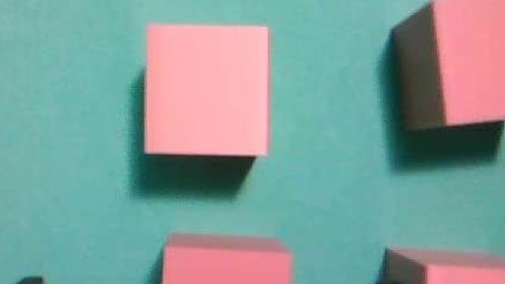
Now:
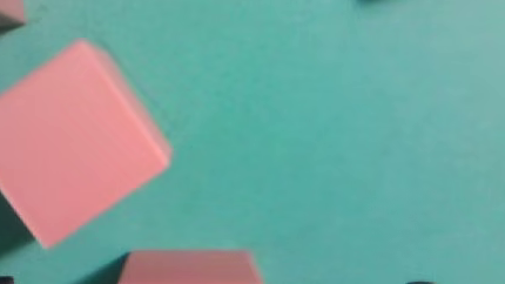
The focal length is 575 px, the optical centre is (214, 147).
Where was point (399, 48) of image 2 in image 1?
out of view
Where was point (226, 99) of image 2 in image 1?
out of view
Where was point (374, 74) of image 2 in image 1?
out of view
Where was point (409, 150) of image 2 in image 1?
out of view
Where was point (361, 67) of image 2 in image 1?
out of view
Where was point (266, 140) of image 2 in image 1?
out of view
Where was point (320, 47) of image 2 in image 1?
out of view
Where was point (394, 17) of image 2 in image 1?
out of view
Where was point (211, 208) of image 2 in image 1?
out of view
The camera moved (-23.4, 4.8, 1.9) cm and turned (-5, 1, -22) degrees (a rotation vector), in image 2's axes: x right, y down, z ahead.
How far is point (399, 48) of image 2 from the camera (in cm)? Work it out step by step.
Match in image 1: out of view, so can't triangulate
Depth ≈ 14.2 cm
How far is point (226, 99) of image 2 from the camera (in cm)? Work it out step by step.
Match in image 1: out of view, so can't triangulate
Depth ≈ 14.2 cm
